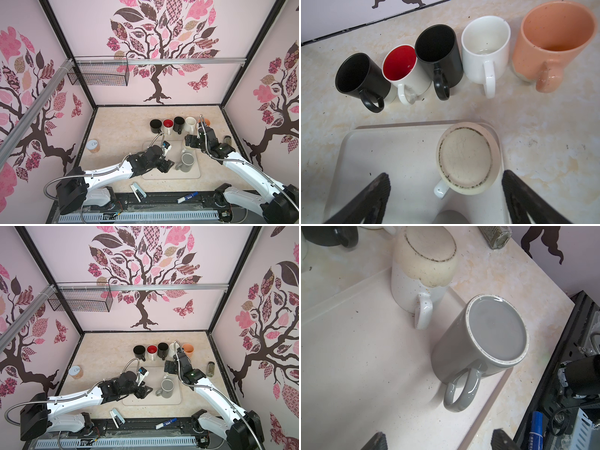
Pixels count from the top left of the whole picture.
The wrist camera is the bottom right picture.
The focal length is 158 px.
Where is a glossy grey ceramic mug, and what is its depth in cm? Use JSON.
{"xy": [491, 334], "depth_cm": 15.3}
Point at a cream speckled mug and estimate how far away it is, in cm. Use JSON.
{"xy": [424, 259], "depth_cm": 18.2}
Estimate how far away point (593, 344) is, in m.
0.385
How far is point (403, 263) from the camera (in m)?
0.191
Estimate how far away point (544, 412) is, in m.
0.279
